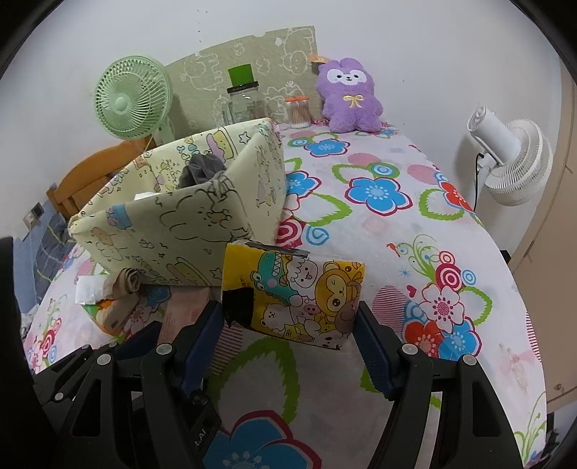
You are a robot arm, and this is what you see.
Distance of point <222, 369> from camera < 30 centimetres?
yep
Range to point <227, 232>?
13.4 centimetres
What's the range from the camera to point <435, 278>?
15.4 centimetres
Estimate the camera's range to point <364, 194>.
25.0 centimetres
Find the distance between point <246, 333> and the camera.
15.5 centimetres
